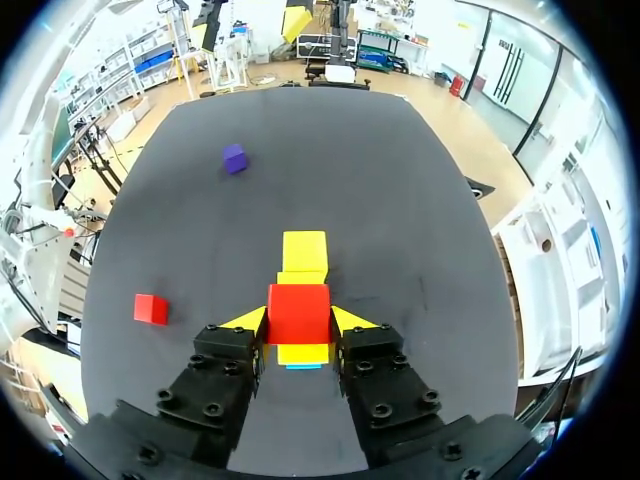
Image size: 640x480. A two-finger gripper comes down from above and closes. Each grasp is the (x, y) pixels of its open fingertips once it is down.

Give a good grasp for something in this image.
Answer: [[220, 166], [251, 156]]

